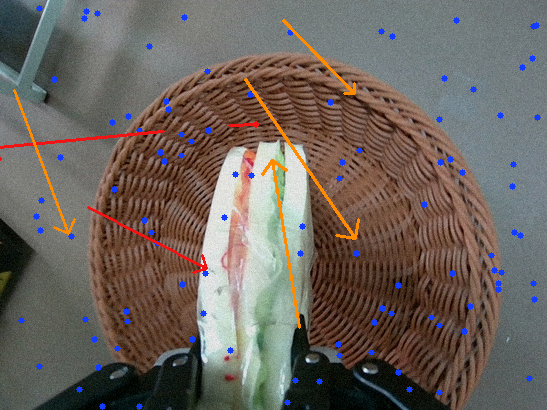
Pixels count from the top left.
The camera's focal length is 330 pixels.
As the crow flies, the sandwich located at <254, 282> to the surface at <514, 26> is 25.0 cm.
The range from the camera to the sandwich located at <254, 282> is 14.0 cm.
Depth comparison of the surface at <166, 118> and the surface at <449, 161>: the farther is the surface at <166, 118>.
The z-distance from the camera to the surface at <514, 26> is 22.7 cm.
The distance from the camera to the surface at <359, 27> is 25.6 cm.
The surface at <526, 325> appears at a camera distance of 23.5 cm.
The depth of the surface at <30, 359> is 37.4 cm.
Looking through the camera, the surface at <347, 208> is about 25.2 cm away.
